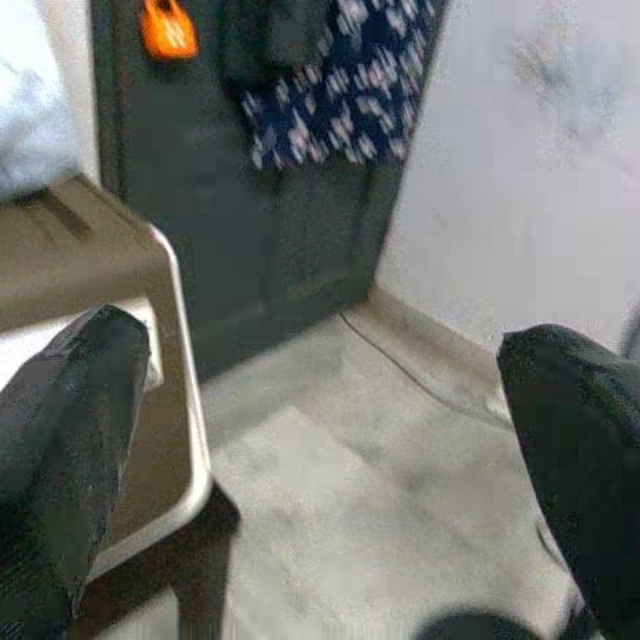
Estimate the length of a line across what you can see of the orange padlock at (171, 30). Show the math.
Actual size: about 7.4 cm
Opposite edges: (142, 30), (195, 30)
Size in pixels = 195 - 142 = 53 px
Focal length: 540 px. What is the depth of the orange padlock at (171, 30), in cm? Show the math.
Depth = focal length * actual size / size in pixels = 540 * 7.4 / 53 = 75.4 cm
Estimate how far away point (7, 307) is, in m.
0.278
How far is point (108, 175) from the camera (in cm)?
81.1
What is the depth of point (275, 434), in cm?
111.4
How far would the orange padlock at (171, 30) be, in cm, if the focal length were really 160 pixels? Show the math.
Depth = focal length * actual size / size in pixels = 160 * 7.4 / 53 = 22.3 cm
